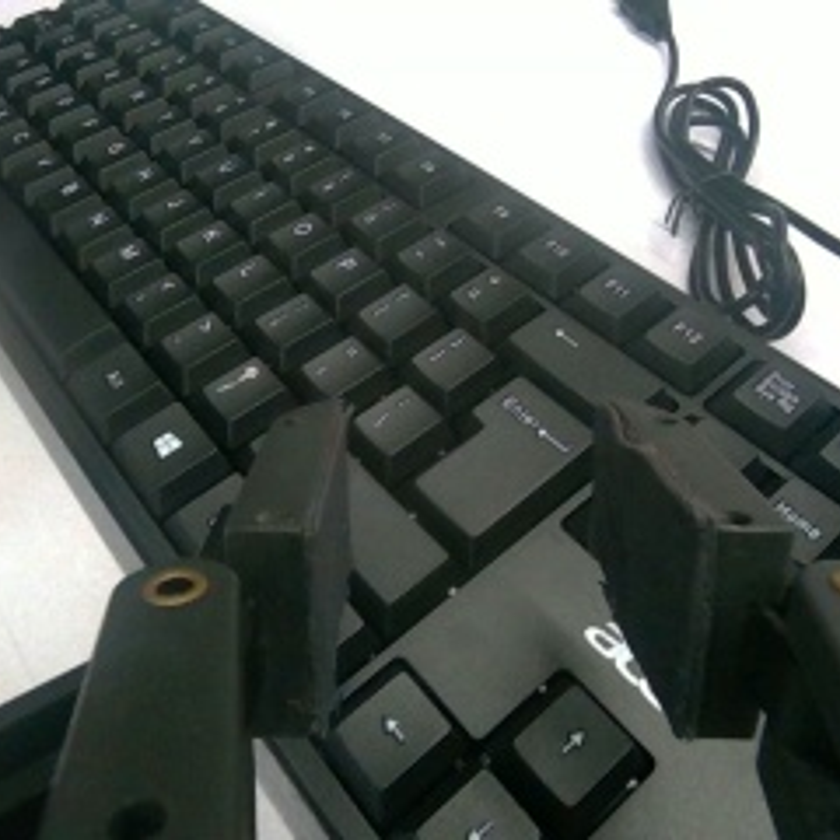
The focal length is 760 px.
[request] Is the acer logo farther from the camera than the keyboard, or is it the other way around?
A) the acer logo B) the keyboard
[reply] B)
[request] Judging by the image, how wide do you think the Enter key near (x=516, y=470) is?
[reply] 2.0 centimetres
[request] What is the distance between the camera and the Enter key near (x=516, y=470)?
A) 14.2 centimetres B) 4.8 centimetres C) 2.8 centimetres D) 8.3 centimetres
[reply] A)
